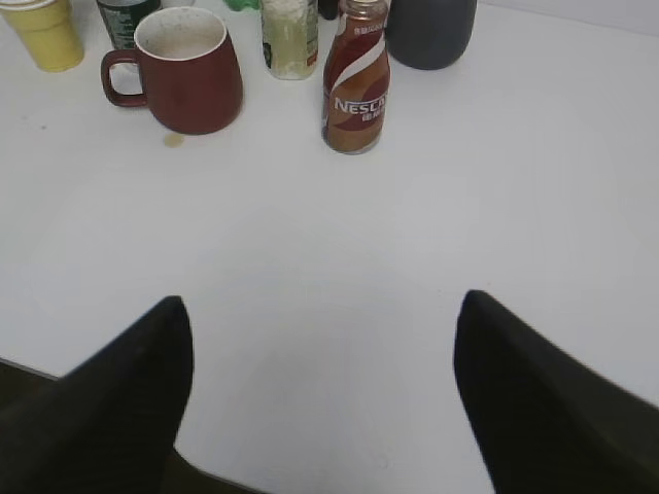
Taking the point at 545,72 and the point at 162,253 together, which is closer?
the point at 162,253

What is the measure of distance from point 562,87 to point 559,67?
0.110 feet

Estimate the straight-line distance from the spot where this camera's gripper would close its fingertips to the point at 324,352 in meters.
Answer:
0.239

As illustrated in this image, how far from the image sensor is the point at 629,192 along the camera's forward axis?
17.45 inches

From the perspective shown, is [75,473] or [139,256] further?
[139,256]

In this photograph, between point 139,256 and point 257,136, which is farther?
point 257,136

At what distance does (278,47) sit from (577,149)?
29.7cm

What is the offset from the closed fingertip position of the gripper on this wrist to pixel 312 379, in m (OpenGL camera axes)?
(-0.012, -0.077, -0.220)

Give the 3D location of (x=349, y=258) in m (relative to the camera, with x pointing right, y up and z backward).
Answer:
(0.014, -0.024, -0.396)

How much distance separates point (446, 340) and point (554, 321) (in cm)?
8.2

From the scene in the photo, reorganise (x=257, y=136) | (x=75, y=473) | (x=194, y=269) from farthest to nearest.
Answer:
(x=257, y=136)
(x=194, y=269)
(x=75, y=473)

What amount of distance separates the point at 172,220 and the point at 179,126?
0.098 meters

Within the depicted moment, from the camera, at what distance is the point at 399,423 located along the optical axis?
327 millimetres

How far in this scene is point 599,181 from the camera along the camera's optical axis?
450 mm

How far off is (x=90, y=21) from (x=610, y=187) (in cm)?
55.5

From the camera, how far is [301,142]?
0.468 meters

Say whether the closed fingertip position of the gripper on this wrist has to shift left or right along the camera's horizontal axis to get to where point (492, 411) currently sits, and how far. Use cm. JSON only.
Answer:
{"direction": "right", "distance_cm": 3.3}

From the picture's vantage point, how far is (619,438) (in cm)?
6.5

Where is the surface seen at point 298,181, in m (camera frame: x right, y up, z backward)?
(-0.029, 0.040, -0.441)

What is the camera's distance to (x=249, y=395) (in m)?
0.334

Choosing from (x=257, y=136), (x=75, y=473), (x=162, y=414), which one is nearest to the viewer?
(x=75, y=473)

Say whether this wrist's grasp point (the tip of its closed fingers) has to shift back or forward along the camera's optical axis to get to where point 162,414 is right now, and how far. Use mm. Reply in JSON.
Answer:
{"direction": "back", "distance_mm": 20}

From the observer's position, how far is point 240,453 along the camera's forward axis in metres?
0.315

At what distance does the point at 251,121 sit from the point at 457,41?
0.223m

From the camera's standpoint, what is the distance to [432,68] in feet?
1.745

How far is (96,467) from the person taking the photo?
0.074 m

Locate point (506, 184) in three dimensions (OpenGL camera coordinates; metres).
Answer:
(0.153, 0.038, -0.444)
